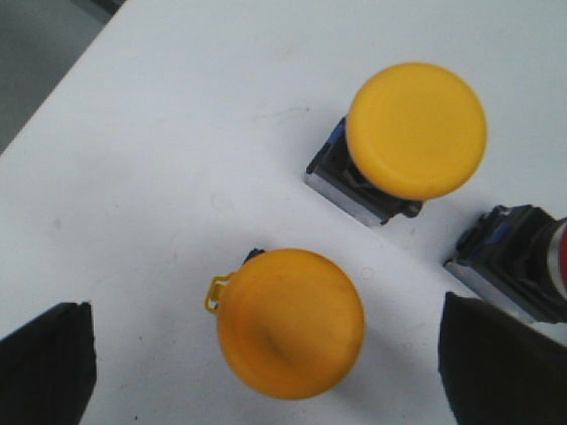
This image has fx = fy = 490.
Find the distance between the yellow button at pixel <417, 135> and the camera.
134 mm

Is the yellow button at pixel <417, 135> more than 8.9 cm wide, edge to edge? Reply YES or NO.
NO

